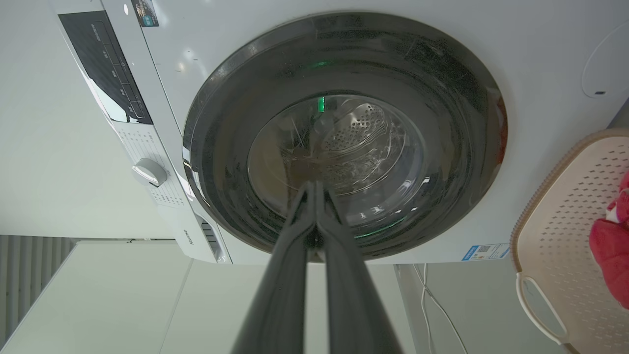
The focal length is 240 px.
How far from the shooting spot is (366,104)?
35.3 centimetres

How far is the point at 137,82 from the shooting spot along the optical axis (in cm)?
34.9

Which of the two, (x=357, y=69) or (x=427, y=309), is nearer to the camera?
(x=357, y=69)

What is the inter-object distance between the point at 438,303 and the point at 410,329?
337 millimetres

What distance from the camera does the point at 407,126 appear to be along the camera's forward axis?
0.356 m

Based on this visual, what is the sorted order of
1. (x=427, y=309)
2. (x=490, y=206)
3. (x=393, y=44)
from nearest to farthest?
1. (x=393, y=44)
2. (x=490, y=206)
3. (x=427, y=309)

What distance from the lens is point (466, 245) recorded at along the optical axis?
1.841 feet

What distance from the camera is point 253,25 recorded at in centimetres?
29.2

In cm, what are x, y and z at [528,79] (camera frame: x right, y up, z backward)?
(31.1, 13.4, -33.8)

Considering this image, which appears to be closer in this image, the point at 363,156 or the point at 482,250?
the point at 363,156

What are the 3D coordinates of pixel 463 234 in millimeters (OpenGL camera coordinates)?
(335, -136, -535)

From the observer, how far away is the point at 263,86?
0.962 ft

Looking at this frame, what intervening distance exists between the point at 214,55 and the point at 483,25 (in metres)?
0.342

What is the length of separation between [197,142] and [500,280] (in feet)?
2.782

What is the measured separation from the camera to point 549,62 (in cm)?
32.4

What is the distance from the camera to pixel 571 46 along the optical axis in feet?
1.024

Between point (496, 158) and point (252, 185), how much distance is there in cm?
39.0

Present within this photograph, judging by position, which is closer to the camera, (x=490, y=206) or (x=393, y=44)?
(x=393, y=44)

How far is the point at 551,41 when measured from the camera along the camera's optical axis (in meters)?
0.308

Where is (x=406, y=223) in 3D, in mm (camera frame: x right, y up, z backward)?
(186, -100, -482)

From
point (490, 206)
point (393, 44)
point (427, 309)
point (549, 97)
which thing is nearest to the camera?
point (393, 44)

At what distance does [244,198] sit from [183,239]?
0.778ft

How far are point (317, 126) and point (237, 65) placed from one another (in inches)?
6.08
